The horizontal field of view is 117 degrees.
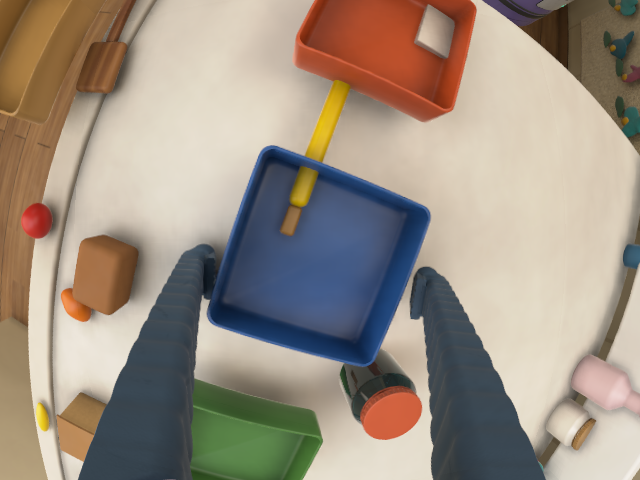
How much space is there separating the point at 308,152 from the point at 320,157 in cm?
1.1

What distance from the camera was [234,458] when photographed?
281mm

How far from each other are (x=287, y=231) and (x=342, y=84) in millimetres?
134

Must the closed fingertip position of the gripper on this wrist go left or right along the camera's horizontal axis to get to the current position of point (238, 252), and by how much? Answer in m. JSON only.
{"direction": "left", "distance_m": 0.063}

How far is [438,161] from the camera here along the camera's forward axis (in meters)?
0.325

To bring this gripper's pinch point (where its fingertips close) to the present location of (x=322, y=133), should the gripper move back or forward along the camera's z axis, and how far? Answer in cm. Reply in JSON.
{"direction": "back", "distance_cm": 5.6}

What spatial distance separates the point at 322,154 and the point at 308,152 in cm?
1.1

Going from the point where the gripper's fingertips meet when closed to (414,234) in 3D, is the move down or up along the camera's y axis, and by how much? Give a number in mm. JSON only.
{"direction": "up", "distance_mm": 43}

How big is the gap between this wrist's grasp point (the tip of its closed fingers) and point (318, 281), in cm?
3.0

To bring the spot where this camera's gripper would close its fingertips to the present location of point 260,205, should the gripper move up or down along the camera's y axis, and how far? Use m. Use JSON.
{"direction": "up", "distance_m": 0.067}

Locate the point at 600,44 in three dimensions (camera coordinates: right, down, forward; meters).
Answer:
(1.425, -0.993, 0.900)

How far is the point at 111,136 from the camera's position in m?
0.268

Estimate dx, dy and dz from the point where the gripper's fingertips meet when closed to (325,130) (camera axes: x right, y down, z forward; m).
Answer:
(0.010, -0.128, -0.056)

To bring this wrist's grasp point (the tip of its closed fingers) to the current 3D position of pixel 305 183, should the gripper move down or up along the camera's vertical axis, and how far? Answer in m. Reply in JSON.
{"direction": "up", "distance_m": 0.083}

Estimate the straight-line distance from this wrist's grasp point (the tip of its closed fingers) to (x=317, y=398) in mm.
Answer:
154

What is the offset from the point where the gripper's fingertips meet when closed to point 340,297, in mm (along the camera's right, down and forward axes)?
(24, 13, -25)

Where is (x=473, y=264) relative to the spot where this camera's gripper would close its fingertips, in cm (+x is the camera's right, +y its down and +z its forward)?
(19.2, -0.9, 4.7)

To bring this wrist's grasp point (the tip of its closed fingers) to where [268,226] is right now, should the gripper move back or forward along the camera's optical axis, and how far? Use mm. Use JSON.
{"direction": "back", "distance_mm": 42}

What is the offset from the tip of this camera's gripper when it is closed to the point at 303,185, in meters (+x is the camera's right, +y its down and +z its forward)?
(-0.008, -0.082, -0.056)

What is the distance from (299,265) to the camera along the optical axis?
26.7 centimetres
